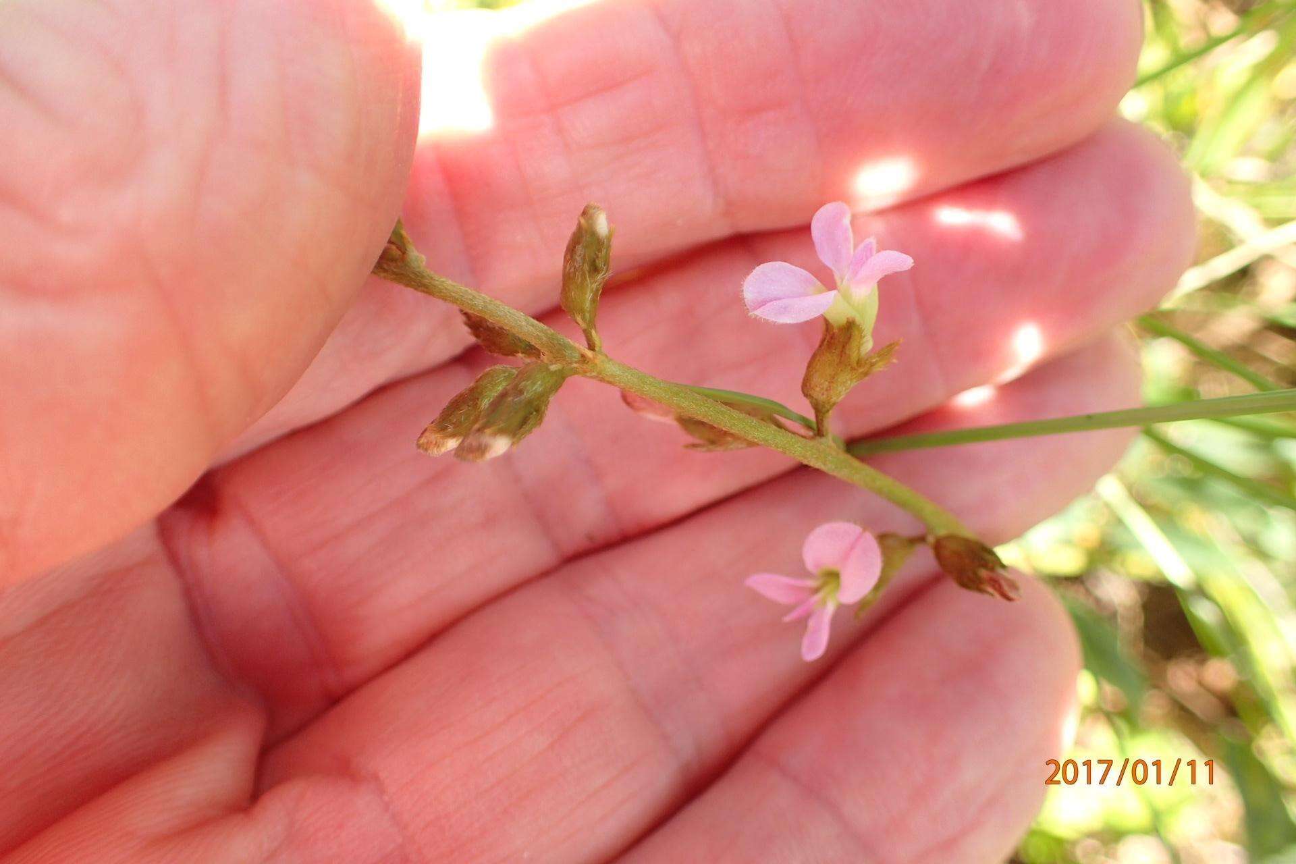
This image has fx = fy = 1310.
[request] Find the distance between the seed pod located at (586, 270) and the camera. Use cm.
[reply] Close to 9.5 cm.
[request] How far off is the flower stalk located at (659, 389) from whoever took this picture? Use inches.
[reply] I'd say 3.9 in.
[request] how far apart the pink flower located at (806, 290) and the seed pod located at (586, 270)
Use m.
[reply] They're about 0.017 m apart.
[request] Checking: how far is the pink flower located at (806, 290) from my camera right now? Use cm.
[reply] 9.9 cm, roughly.
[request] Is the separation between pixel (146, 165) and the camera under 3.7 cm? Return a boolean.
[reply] False
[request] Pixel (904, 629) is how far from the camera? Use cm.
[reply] Approximately 13.2 cm.
